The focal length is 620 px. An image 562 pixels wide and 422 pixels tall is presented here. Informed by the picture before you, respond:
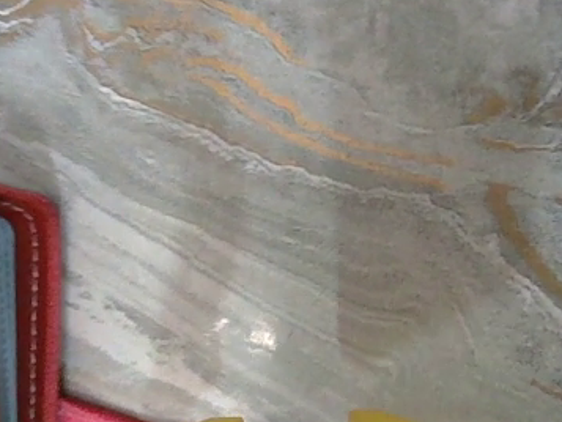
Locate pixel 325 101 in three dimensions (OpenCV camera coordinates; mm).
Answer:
(6, -16, 90)

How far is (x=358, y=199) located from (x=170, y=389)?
0.168ft

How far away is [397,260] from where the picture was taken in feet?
0.300

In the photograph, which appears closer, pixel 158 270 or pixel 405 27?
pixel 405 27

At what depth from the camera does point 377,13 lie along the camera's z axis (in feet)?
0.277

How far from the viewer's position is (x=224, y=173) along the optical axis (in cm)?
9.9

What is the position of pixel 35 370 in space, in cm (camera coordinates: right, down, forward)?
(-4.6, 3.0, 11.6)

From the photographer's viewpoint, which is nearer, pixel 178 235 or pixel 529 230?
pixel 529 230

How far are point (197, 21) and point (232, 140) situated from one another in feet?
0.062

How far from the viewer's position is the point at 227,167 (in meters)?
0.098

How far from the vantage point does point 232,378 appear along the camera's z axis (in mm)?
107

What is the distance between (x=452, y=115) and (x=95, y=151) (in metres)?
0.060

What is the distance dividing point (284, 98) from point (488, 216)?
0.112 ft

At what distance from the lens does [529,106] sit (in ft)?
0.263

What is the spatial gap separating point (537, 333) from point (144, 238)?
0.212ft

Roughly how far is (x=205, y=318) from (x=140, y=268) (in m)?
0.015

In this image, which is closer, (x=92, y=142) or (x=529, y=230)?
(x=529, y=230)

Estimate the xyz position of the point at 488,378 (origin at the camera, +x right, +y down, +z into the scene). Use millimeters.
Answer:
(31, 25, 91)

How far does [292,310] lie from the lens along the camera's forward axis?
3.93 inches

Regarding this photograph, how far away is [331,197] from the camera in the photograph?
0.305ft

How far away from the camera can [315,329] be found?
9.9 centimetres
